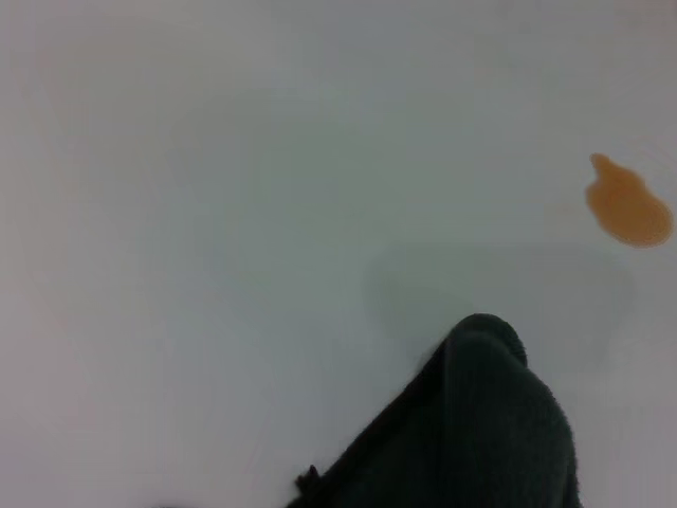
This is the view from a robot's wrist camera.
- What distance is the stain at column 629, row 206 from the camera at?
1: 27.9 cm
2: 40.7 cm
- 1: 27.9 cm
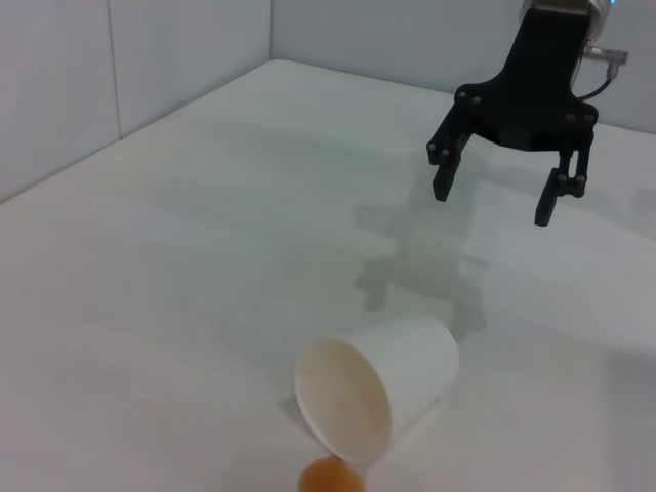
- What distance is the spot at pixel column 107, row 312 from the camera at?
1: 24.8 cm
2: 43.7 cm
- 2: 43.7 cm
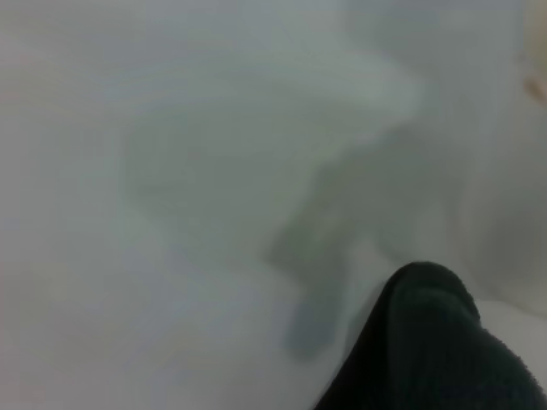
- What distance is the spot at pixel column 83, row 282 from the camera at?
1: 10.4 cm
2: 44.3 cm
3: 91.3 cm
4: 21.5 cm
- 4: 21.5 cm
